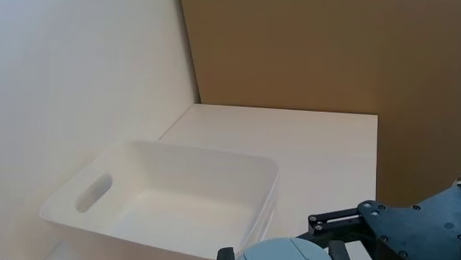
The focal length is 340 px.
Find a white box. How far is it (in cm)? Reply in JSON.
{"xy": [146, 216], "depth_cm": 57.6}
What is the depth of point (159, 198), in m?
0.612
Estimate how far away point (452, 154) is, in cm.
81.8
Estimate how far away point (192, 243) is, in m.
0.527
